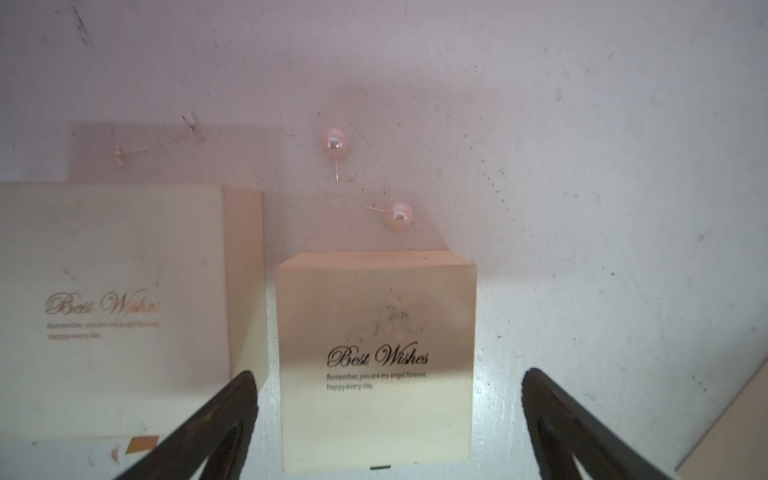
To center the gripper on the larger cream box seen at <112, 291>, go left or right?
Left
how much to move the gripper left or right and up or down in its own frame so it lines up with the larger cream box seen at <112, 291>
Left by 4.0 in; up by 1.0 in
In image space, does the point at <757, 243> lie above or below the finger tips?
Above
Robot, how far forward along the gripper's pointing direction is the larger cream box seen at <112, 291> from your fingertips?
0.7 in
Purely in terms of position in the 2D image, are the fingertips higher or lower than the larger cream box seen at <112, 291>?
Lower
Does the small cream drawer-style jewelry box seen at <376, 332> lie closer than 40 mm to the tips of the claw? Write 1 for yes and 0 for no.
1
